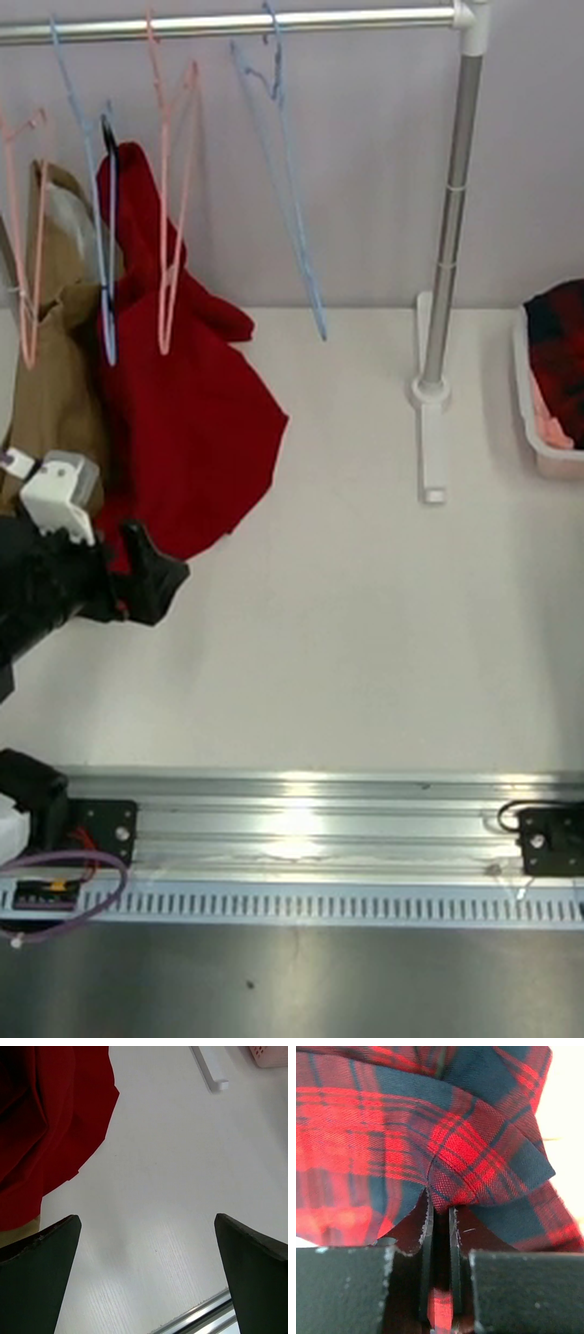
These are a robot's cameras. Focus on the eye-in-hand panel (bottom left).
Along where the gripper points, the separation between its tips and the red garment at (46, 1118) is 9.2 cm.
For the fingers to line up with the red garment at (46, 1118), the hand should shift 8.5 cm left.
